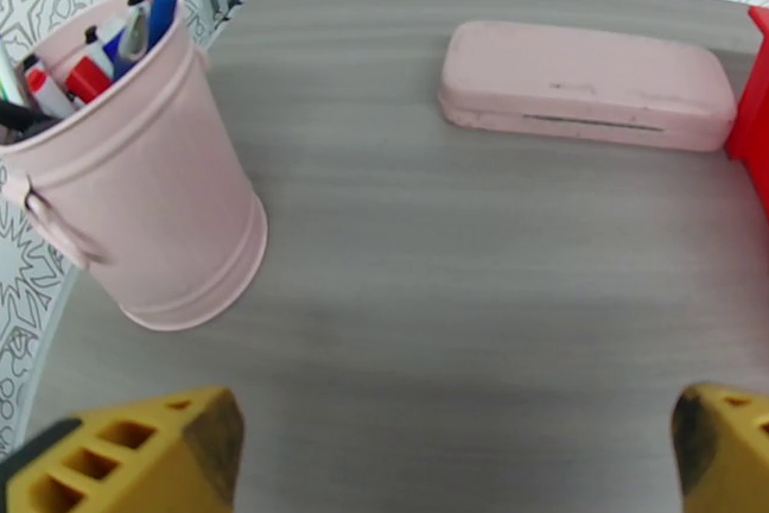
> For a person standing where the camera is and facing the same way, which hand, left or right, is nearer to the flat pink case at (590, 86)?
right
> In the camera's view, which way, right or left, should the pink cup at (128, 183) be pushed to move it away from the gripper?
left
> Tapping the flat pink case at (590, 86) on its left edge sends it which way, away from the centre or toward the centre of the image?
away from the centre
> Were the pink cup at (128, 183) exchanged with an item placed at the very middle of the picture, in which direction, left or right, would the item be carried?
left
